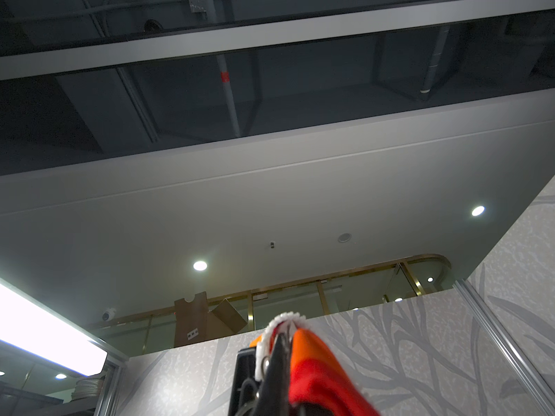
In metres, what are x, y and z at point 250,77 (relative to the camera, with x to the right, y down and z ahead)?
(-0.237, -1.111, 2.153)

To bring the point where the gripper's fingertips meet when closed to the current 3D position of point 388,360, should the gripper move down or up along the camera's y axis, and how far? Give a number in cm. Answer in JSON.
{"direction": "down", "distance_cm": 32.9}

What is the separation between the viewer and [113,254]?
6.421 feet

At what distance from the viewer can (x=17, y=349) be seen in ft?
1.418

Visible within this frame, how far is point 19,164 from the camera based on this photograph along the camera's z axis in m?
1.672

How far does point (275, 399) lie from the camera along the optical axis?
0.060 meters

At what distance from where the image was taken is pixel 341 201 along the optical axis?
1945mm

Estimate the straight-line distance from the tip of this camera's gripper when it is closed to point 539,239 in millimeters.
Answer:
691

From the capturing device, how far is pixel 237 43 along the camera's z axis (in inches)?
44.94

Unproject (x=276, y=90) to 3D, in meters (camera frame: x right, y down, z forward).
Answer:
(-0.008, -1.049, 2.249)

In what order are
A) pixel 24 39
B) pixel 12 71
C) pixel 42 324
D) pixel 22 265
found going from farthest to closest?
pixel 22 265, pixel 24 39, pixel 12 71, pixel 42 324

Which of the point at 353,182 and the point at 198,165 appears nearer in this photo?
the point at 198,165

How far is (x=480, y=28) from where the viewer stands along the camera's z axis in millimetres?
2063

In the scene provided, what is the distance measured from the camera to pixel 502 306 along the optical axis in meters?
0.589

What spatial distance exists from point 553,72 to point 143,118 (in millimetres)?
3596

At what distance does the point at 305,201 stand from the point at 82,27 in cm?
166.2

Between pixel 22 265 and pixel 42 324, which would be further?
pixel 22 265

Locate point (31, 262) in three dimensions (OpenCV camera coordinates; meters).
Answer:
(-1.886, 0.395, 1.892)

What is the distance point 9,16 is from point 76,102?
1.378 ft

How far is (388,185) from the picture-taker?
1904 millimetres

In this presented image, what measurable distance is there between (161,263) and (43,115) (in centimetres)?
144.2

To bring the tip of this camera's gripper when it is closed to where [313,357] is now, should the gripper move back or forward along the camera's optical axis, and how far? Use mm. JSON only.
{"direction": "back", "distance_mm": 19}

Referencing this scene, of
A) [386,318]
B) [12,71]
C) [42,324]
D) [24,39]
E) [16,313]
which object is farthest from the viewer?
[24,39]

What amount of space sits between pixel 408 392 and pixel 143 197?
172.3 cm

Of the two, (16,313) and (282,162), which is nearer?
(16,313)

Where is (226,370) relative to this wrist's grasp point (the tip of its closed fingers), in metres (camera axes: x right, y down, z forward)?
(-0.140, 0.359, 0.542)

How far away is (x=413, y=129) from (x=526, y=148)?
1.153m
